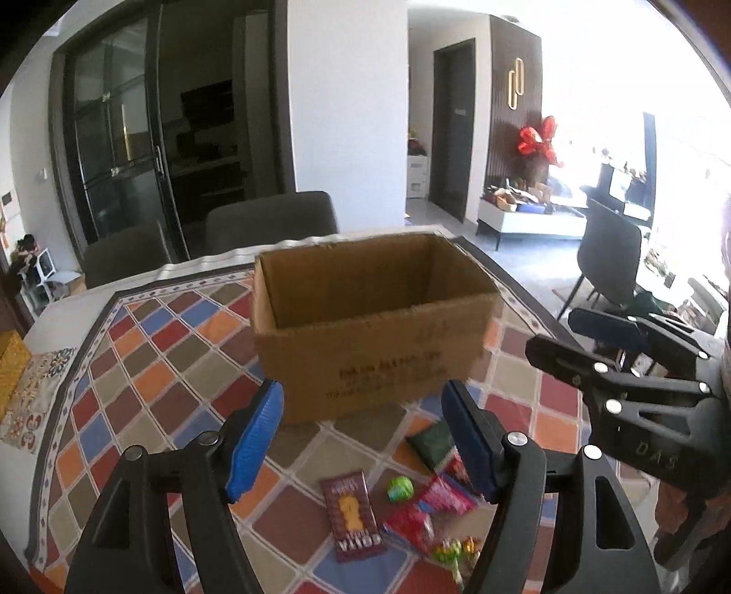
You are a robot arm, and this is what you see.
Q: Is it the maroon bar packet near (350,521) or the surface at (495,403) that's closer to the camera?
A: The maroon bar packet near (350,521).
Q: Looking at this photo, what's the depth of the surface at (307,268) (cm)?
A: 33.7 centimeters.
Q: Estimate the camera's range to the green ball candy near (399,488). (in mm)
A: 221 millimeters.
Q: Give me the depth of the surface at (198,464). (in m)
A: 0.065 meters.
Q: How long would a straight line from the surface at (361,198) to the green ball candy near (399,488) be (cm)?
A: 141.9 centimeters.
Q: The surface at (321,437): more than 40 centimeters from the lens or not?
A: No.
